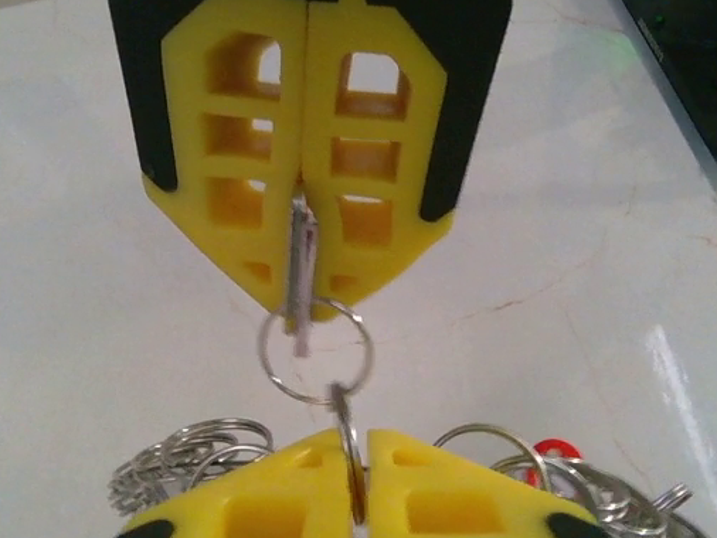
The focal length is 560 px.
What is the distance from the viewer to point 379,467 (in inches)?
3.04

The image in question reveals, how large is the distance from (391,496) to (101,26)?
573 mm

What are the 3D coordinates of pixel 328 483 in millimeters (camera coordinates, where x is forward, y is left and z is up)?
(73, 4, -28)

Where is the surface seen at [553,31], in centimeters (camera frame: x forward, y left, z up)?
(39.4, -14.0, 17.0)

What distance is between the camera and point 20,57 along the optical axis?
512mm

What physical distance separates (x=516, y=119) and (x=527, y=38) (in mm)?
84

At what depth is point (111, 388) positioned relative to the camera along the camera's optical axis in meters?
0.296

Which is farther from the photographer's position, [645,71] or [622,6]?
[622,6]

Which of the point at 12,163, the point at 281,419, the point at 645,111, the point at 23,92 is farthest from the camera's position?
the point at 23,92

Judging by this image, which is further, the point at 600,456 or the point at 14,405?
the point at 14,405

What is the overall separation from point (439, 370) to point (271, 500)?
0.205m

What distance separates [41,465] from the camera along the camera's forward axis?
0.278 meters

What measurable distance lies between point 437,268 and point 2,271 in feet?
0.923

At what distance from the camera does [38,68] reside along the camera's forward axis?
49.4 centimetres

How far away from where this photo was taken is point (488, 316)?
281mm

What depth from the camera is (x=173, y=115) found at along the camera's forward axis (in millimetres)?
82

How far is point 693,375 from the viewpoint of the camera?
0.248 meters

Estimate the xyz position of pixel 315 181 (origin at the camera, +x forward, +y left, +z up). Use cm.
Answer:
(8.9, 0.7, 1.4)

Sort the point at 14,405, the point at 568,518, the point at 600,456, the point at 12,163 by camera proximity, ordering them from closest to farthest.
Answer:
1. the point at 568,518
2. the point at 600,456
3. the point at 14,405
4. the point at 12,163

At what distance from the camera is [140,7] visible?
0.073 meters

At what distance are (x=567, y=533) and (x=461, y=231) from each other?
0.258 metres

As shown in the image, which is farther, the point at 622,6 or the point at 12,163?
the point at 12,163

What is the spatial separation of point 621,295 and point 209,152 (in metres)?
0.244
